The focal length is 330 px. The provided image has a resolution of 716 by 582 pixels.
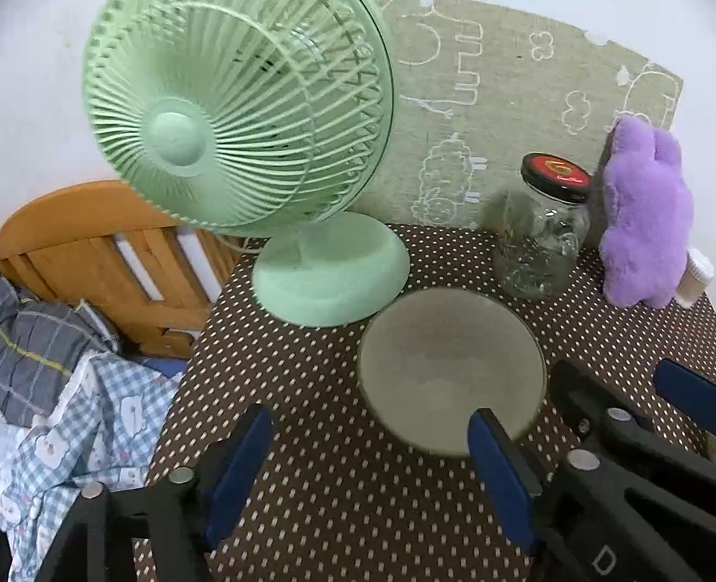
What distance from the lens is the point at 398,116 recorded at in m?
0.323

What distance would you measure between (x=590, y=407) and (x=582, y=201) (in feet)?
0.709

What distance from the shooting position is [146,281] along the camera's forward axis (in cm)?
55.9

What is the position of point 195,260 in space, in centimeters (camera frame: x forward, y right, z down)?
(50.7, -27.1, -5.6)

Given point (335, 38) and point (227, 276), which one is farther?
point (227, 276)

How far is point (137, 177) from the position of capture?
0.173 meters

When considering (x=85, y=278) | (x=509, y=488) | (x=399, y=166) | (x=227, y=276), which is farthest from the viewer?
(x=85, y=278)

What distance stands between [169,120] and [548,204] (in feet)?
0.890

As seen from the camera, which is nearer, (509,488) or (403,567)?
(509,488)

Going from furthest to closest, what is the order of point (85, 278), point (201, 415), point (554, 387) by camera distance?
point (85, 278), point (201, 415), point (554, 387)

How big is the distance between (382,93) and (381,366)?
161mm

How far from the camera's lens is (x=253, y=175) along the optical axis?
162mm

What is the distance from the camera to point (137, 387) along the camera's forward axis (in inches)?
22.11

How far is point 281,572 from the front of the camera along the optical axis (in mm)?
165

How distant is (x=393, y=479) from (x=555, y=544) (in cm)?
18.9

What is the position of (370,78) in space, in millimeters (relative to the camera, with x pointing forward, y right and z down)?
(132, 5, -100)

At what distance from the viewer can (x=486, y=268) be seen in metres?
0.356

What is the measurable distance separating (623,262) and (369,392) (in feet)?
1.001

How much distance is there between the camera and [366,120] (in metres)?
0.150

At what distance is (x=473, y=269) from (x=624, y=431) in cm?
31.0

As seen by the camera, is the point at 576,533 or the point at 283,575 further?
the point at 283,575

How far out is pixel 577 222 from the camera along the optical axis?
23.5 cm

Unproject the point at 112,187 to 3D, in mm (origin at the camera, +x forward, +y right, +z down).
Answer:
(382, -366, -164)
